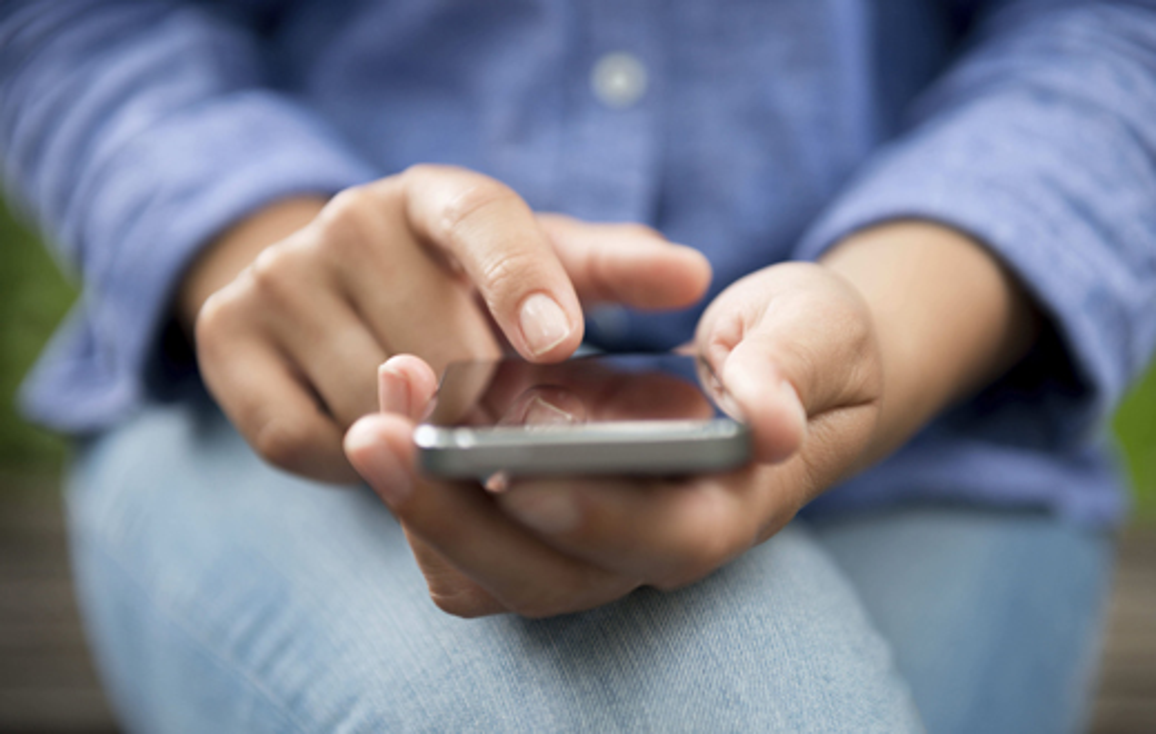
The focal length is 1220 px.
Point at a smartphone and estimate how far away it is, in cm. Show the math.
Location: (583, 421)
Edge pixels: (414, 430), (739, 417)
Size in the image = √((739 - 414)² + (430 - 417)²) = 325 px
True size ≈ 5.5 cm
Depth = focal length · true size / size in the image = 1220 · 5.5 / 325 = 20.6 cm
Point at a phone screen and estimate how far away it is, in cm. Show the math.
Location: (579, 392)
Edge pixels: (439, 397), (721, 390)
Size in the image = √((721 - 439)² + (397 - 390)²) = 282 px
True size ≈ 5.4 cm
Depth = focal length · true size / size in the image = 1220 · 5.4 / 282 = 23.4 cm
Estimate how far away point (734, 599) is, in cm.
23.3
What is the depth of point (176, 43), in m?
0.325
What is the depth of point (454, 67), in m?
0.334
